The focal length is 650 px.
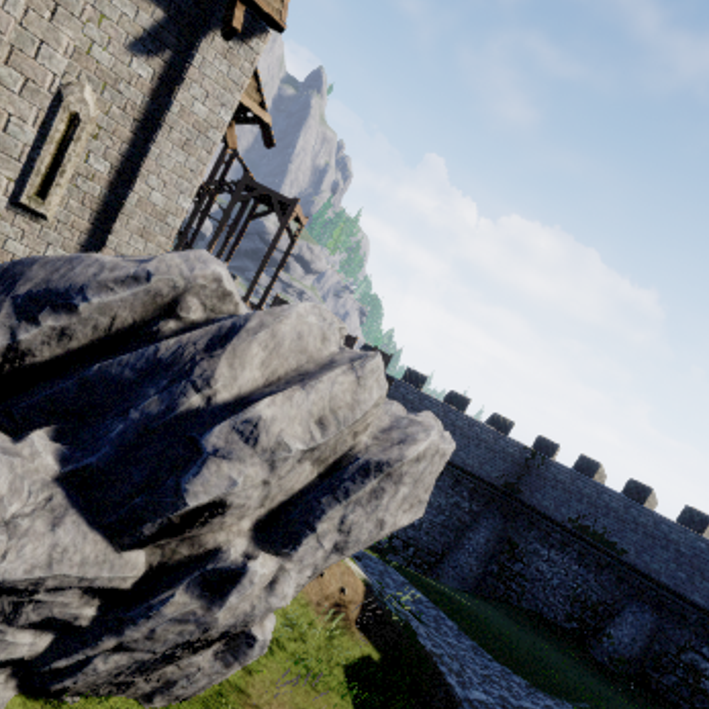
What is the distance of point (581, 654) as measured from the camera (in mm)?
27105

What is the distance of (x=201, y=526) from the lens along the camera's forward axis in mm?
6507

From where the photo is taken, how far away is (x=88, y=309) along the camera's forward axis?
6.79m

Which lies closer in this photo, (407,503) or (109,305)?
(109,305)

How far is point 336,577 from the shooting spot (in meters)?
13.8

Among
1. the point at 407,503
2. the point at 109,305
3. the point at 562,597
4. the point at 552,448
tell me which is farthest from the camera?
the point at 552,448

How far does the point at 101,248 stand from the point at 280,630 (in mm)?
7556

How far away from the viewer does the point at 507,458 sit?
3463cm

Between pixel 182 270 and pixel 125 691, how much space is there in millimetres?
5284

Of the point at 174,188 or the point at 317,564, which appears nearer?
the point at 317,564

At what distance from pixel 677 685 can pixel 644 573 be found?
4610mm

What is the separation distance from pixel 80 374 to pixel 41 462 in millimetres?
1153

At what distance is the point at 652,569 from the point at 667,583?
0.80 meters

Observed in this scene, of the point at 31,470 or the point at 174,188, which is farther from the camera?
the point at 174,188

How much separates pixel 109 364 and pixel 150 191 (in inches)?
177

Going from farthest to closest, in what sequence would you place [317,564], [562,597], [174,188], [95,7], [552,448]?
1. [552,448]
2. [562,597]
3. [174,188]
4. [95,7]
5. [317,564]

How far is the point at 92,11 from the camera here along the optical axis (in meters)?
9.45

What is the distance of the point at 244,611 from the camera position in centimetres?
704

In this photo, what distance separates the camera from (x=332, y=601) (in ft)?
43.7

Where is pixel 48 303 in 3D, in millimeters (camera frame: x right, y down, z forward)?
(-3227, -508, 6679)

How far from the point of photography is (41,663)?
6.18 meters

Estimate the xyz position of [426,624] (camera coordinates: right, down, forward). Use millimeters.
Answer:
(2110, 8207, 19121)

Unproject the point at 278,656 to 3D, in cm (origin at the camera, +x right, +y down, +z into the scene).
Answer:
(-140, 556, 1126)
